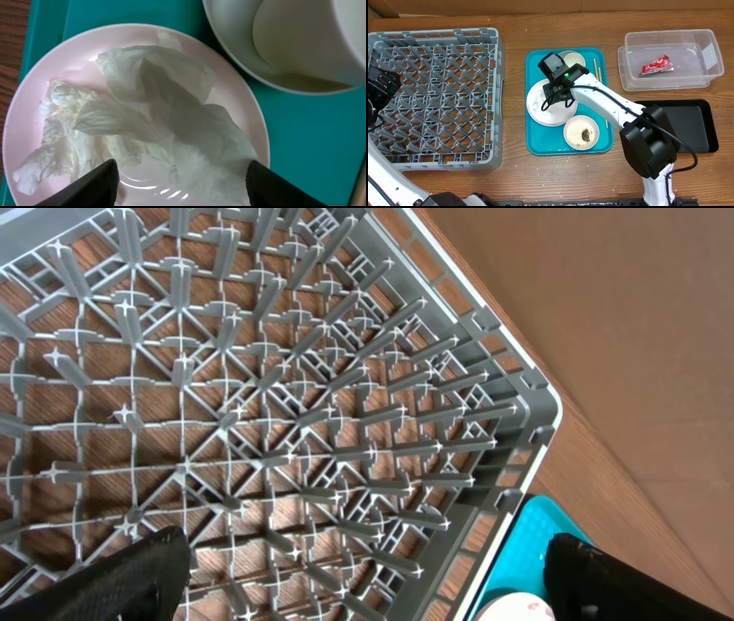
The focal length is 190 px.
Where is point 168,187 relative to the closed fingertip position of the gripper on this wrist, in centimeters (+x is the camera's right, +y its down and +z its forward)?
(-1.0, 3.4, 5.6)

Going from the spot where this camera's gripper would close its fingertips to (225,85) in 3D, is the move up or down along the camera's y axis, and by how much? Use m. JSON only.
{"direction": "up", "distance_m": 0.047}

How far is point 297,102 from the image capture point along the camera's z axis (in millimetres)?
149

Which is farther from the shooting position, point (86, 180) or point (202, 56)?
point (202, 56)

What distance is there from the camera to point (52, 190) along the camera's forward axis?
147 millimetres

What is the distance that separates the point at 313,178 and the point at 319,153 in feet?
0.071

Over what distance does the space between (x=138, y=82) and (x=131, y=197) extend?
0.096 meters

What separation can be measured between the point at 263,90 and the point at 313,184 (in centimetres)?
9.2

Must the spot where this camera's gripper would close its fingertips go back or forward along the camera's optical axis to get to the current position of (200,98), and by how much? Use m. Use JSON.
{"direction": "forward", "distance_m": 0.034}

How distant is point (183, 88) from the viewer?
0.127 metres

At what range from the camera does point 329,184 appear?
15.6cm

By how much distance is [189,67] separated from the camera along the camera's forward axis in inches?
4.95

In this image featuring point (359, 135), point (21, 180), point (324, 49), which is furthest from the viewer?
point (359, 135)

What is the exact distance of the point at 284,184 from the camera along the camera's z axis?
0.067m

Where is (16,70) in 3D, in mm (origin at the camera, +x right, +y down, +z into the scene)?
(-133, -25, 148)

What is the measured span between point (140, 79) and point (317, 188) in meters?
0.173

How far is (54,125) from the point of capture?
0.133 metres

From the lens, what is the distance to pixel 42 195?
144 millimetres

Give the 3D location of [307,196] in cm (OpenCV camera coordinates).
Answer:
(4.2, 3.1, 6.0)

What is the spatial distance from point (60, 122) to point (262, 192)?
0.447 feet

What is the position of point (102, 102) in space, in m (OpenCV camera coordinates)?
(-0.057, 0.000, 0.135)

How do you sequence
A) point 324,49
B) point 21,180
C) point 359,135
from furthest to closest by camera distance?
point 359,135 > point 21,180 > point 324,49

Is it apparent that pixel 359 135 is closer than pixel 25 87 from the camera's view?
No

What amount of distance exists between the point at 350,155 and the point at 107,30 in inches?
8.38

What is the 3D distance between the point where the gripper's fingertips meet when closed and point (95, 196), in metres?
0.040

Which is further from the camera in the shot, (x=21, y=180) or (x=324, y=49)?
(x=21, y=180)

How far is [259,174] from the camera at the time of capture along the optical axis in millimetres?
80
